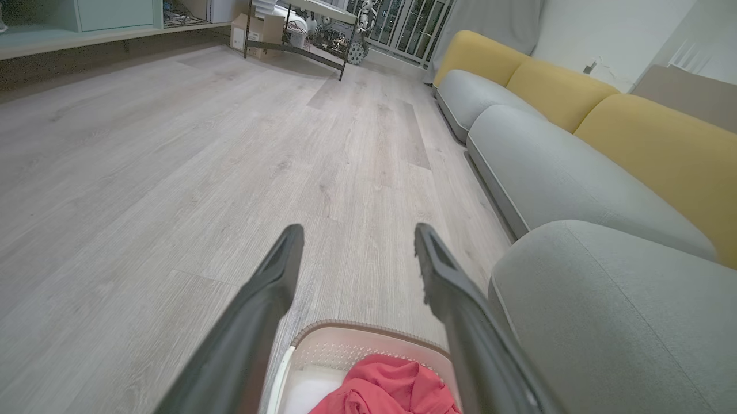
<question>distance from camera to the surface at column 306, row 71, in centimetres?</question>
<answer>221.0</answer>
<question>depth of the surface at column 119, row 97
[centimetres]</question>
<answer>107.7</answer>
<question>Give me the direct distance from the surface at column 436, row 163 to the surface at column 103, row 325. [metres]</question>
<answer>1.446</answer>
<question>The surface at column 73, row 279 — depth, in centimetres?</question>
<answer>51.5</answer>
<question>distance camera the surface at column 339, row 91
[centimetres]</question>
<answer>206.9</answer>
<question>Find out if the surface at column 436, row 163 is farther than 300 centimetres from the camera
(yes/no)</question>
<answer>No.</answer>
